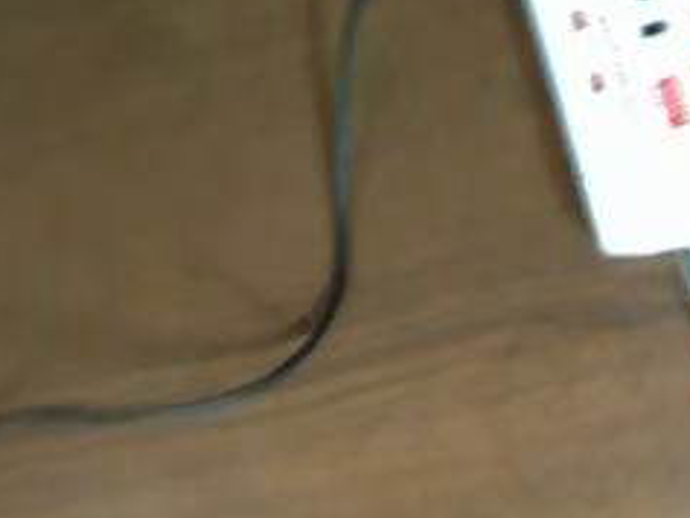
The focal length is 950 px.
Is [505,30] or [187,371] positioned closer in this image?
[505,30]

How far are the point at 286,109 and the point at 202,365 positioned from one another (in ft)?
0.358

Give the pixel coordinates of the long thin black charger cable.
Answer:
(339,257)

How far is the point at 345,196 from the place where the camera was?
372mm

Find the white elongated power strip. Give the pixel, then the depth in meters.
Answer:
[662,56], 0.319 meters

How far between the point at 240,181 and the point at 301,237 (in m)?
0.034

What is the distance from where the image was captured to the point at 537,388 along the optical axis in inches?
13.90

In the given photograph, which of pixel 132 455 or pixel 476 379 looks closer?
pixel 476 379

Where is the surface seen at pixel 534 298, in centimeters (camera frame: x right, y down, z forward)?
(7.0, 1.4, 35.4)

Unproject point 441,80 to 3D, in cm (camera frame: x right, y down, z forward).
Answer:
(3.7, -6.9, 36.4)

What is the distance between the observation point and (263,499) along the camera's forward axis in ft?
1.238

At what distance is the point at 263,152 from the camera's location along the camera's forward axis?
0.380 m

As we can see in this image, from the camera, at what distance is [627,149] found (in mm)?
321

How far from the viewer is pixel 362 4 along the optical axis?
371mm

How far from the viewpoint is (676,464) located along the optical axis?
0.341 m

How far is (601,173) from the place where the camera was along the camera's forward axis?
1.060 feet

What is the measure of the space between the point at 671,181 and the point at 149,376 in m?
0.216

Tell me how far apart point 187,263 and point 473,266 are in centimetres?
11.6

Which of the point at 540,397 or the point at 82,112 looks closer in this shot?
the point at 540,397
